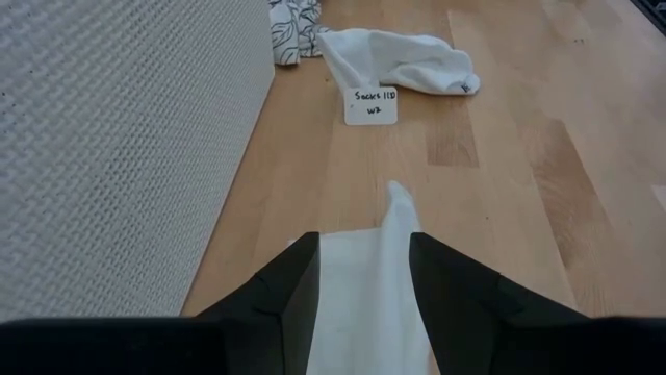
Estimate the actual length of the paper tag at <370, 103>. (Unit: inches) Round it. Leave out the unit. 2
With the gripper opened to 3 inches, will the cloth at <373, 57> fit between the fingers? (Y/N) Y
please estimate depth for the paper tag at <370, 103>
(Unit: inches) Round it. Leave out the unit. 12
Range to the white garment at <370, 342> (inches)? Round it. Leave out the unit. 7
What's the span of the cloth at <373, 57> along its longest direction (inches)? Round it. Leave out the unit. 6
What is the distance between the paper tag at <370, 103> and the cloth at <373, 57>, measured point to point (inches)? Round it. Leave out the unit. 2
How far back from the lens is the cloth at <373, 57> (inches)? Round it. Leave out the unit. 13
